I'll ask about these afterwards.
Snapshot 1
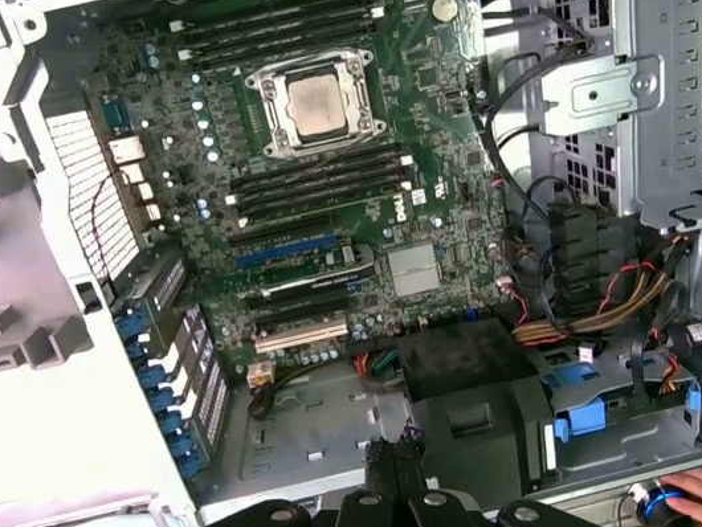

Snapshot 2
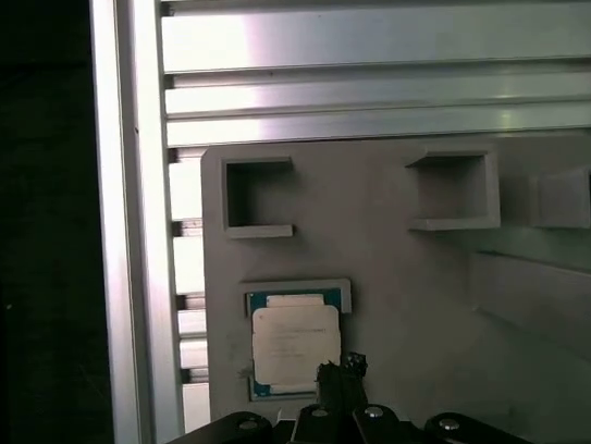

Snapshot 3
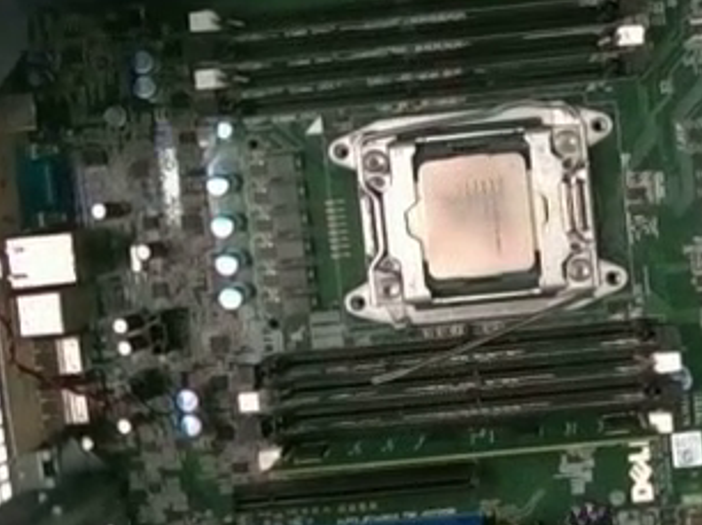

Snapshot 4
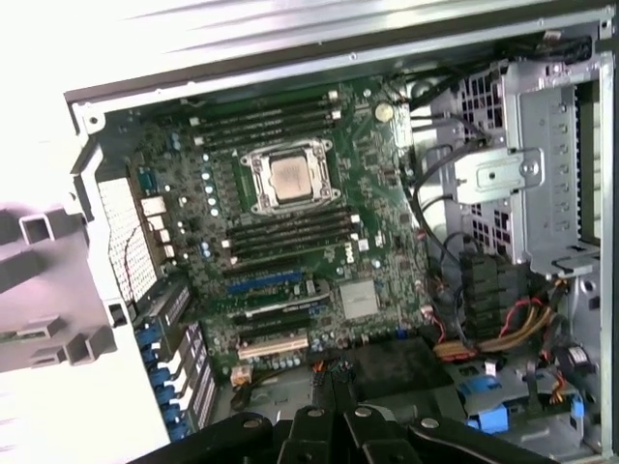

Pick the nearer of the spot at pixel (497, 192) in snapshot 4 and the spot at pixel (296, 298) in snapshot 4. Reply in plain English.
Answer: The spot at pixel (497, 192) in snapshot 4 is nearer.
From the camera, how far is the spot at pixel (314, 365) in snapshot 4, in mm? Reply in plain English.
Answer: It's about 465mm away.
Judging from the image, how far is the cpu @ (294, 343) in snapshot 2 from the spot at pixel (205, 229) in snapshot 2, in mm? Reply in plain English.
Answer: Estimated: 75mm.
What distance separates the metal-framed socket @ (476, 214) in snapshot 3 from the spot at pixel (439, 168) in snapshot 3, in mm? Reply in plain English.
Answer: About 21mm, straight-line.
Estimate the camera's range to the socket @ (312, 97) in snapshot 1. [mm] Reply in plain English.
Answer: The camera is 416mm from the socket @ (312, 97) in snapshot 1.
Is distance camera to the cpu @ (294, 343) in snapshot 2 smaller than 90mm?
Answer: No
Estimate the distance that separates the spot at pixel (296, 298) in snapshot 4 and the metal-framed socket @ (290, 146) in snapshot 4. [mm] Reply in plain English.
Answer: Estimated: 171mm.
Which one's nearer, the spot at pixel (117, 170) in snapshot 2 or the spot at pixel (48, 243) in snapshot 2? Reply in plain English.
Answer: Looks like the spot at pixel (117, 170) in snapshot 2.
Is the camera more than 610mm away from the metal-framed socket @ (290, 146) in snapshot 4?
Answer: No
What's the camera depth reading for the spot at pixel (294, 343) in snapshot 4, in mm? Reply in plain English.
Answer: The camera is 465mm from the spot at pixel (294, 343) in snapshot 4.
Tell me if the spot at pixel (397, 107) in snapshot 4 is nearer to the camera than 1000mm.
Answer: Yes
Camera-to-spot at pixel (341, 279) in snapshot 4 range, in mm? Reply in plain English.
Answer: The depth is 466mm.
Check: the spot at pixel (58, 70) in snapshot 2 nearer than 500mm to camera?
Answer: No
